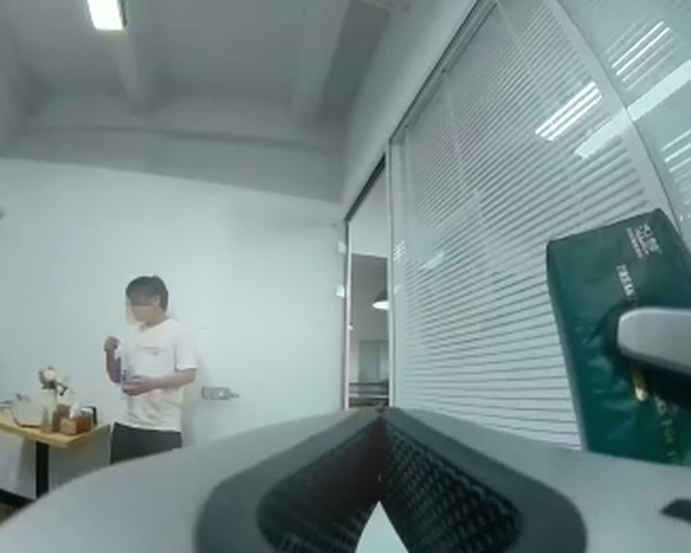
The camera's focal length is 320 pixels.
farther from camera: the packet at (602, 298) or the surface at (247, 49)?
surface at (247, 49)

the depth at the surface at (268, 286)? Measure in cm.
226

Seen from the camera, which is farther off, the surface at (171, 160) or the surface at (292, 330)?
surface at (171, 160)

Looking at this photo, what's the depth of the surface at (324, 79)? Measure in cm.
254

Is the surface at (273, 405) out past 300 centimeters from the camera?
No

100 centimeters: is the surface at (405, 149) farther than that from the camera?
Yes

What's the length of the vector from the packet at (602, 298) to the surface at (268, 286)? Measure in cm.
223

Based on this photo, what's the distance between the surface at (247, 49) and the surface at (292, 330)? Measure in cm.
228

